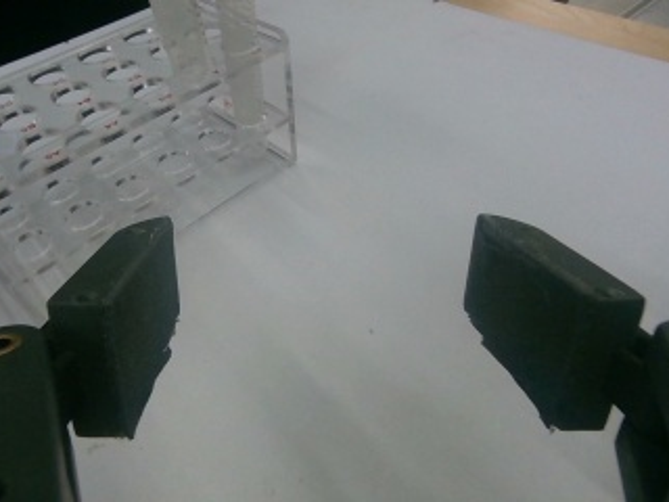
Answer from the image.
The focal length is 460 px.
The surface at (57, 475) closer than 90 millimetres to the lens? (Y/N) Y
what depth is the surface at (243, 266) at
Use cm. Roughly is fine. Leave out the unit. 21
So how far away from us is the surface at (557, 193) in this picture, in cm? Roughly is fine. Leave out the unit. 24
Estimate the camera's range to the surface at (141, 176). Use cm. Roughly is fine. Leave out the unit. 19
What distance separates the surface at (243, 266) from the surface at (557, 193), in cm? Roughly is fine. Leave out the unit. 16
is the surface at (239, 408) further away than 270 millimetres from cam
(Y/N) N
